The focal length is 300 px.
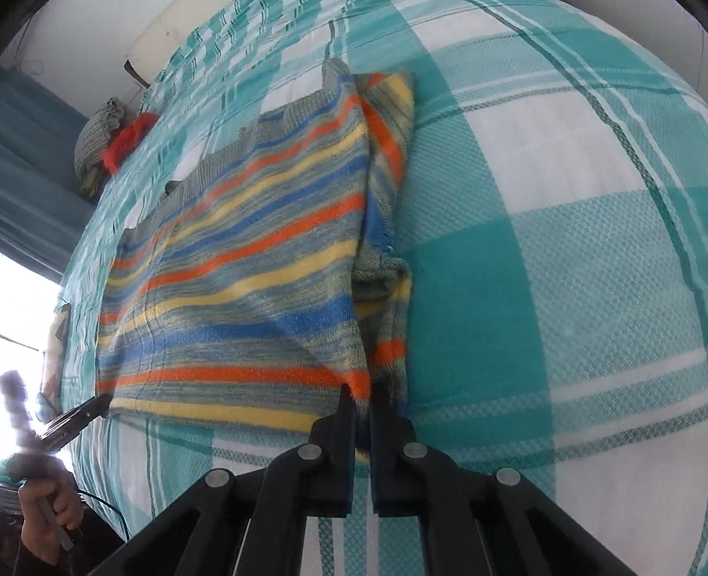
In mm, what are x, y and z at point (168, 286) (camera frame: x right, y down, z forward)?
(-145, -4, 201)

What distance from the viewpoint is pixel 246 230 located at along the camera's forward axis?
17.6cm

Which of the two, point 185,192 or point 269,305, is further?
point 185,192

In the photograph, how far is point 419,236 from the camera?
12.0 centimetres

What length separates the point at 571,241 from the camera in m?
0.09

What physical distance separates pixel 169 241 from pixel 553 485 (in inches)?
12.28

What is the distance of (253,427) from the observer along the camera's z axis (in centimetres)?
12.3

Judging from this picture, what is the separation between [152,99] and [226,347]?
1.92 m

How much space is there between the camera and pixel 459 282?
10.5 centimetres

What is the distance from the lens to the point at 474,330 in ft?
0.32

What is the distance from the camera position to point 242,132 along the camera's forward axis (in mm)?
237

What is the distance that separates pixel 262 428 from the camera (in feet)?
0.40

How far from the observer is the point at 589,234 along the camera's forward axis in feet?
0.28

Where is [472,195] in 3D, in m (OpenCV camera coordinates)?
(0.049, -0.040, 0.114)

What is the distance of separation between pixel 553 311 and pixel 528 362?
0.064ft

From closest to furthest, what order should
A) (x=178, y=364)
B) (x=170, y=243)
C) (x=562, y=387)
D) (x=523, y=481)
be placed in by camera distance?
(x=523, y=481)
(x=562, y=387)
(x=178, y=364)
(x=170, y=243)

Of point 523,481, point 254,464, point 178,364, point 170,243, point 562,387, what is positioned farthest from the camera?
point 170,243

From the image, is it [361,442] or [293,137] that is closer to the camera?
[361,442]

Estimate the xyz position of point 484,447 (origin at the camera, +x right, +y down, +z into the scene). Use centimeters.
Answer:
(4.3, 5.1, 8.0)

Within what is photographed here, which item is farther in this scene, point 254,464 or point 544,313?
point 254,464

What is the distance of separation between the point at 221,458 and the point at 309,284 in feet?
0.34

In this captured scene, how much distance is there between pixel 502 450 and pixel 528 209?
89 millimetres

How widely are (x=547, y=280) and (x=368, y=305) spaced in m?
0.07
